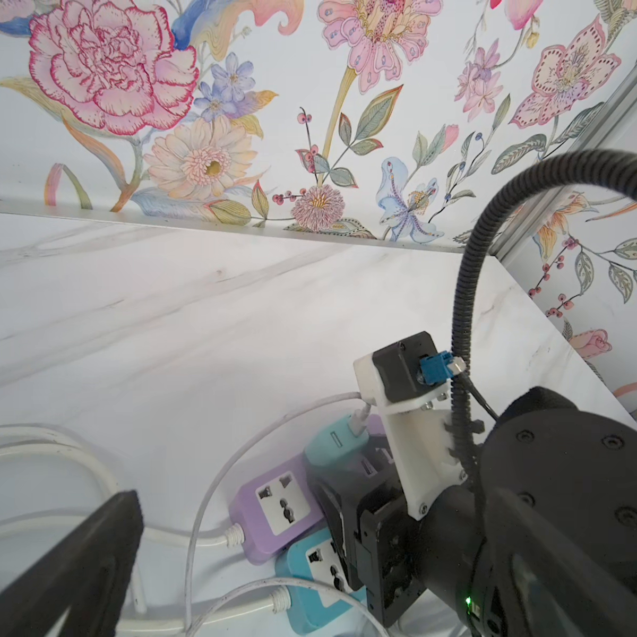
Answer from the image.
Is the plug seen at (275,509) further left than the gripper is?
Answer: Yes.
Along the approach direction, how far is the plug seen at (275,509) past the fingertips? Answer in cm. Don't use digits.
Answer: Eleven centimetres.
